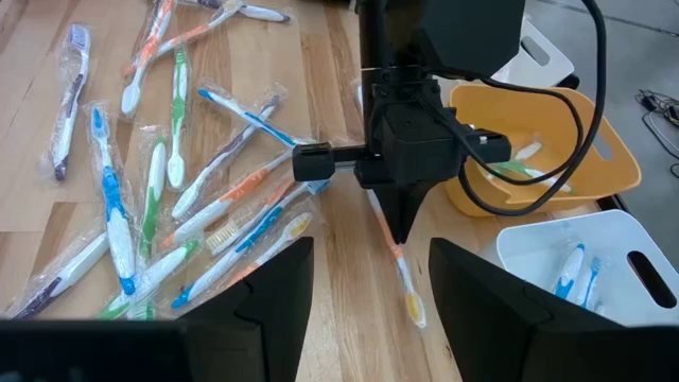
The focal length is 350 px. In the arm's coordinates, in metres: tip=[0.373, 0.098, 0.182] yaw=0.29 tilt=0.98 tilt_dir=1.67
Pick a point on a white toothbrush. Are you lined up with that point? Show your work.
White toothbrush: pixel (79, 38)
Spot straight below the gripper: (283, 352)
Gap right in the picture ≈ -0.243 m
Gap up in the picture ≈ 0.285 m
Picture right, in the arm's axes = (cos(yaw), sin(yaw)) = (cos(0.29), sin(0.29)) = (0.958, 0.286)
Picture up, in the arm's axes = (-sin(yaw), cos(yaw)) = (-0.286, 0.958)
Move = gap right × picture right + gap up × picture up = -0.243 × (0.958, 0.286) + 0.285 × (-0.286, 0.958) = (-0.314, 0.204) m
Target = tip + move = (0.373, 0.098) + (-0.314, 0.204) = (0.059, 0.302) m
Distance to move = √((-0.314)² + 0.204²) = 0.374 m
Lined up (within 0.02 m)? 0.374 ≥ 0.02, so no
